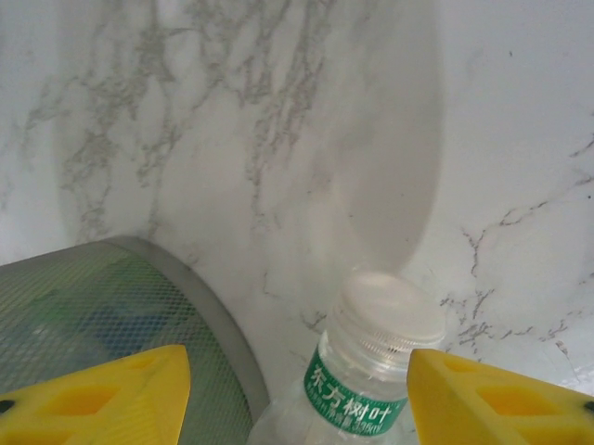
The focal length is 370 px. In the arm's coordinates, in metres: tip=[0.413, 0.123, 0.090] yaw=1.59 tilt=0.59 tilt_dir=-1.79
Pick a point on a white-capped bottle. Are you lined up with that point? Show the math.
White-capped bottle: pixel (349, 399)
Spot straight below the gripper: (368, 297)
Error right in the image: about 0.001 m
Error up in the image: about -0.033 m
Image right, in the arm's axes = (cos(yaw), sin(yaw)) = (cos(1.59), sin(1.59)) = (-0.019, 1.000)
Image up, in the arm's axes = (-sin(yaw), cos(yaw)) = (-1.000, -0.019)
Move = error right * image right + error up * image up = 0.001 * (-0.019, 1.000) + (-0.033) * (-1.000, -0.019) = (0.033, 0.002) m
Goal = tip + move = (0.413, 0.123) + (0.033, 0.002) = (0.446, 0.125) m
Distance to move = sqrt(0.033^2 + 0.002^2) = 0.033 m
Lined up (within 0.02 m)? 0.033 >= 0.02, so no
